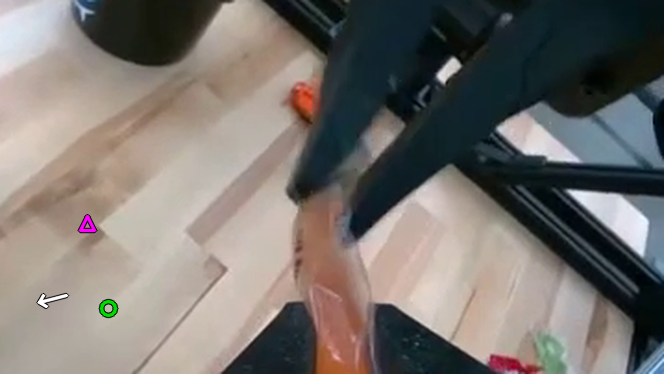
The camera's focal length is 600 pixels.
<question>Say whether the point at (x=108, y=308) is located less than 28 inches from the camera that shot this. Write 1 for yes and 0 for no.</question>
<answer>1</answer>
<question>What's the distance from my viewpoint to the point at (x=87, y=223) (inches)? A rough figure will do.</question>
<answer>Looks like 16 inches.</answer>
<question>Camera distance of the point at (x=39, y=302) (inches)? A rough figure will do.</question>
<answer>Approximately 14 inches.</answer>
